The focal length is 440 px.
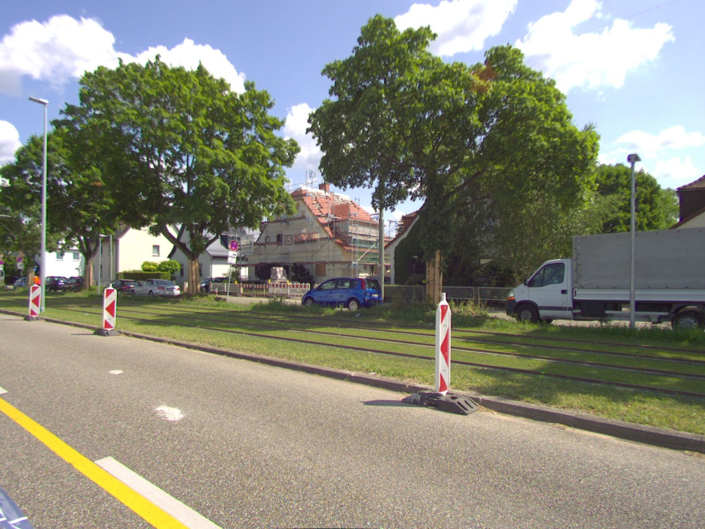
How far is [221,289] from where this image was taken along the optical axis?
132 ft

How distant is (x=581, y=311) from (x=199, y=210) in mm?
19047

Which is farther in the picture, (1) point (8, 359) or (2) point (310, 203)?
(2) point (310, 203)

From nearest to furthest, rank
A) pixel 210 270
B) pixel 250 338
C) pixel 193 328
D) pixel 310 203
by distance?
pixel 250 338, pixel 193 328, pixel 310 203, pixel 210 270

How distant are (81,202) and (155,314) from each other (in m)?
25.7

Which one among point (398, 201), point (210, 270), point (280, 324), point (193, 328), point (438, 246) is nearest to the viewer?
point (193, 328)

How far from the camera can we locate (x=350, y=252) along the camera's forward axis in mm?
37060

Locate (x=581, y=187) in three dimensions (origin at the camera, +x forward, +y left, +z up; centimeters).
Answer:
(1415, -716, 236)

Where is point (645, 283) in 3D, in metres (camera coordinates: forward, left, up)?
(12.49, -8.03, -0.50)

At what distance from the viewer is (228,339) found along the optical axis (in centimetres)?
1066

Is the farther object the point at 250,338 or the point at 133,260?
the point at 133,260

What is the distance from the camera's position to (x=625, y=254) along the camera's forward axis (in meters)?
12.9

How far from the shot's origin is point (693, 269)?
1188 centimetres

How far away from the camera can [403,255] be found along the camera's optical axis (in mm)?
33269

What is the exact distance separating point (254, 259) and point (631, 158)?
36.8m

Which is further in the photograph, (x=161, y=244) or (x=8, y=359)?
(x=161, y=244)

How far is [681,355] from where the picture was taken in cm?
890

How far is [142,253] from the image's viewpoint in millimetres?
61333

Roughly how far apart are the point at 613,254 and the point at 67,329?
1612 cm

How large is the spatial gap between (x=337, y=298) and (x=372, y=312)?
2.62 m

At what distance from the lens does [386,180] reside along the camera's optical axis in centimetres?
2074

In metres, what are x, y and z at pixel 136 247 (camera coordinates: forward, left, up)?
(60.66, 30.58, 2.35)

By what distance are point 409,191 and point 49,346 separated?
16.6 metres
